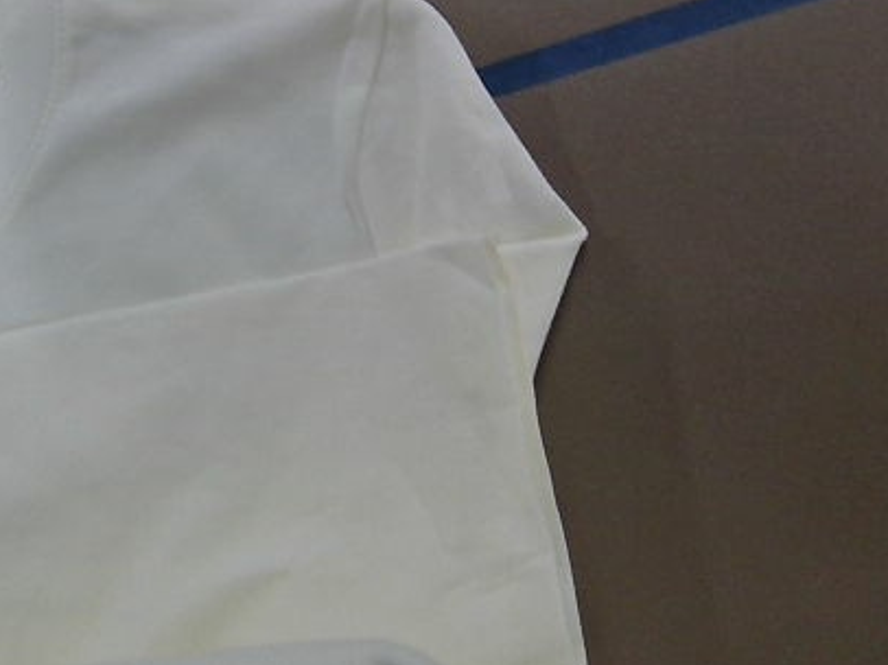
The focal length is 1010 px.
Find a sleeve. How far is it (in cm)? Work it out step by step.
Pixel: (445, 169)
Endpoints: (372, 236), (517, 139)
Span in pixels = sqrt((517 - 372)**2 + (236 - 139)**2) = 174 px
Actual span ~ 5.0 cm
Distance = focal length * actual span / span in pixels = 1010 * 5.0 / 174 = 29.0 cm
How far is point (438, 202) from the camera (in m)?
0.288
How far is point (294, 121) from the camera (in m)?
0.304
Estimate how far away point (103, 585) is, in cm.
30.0
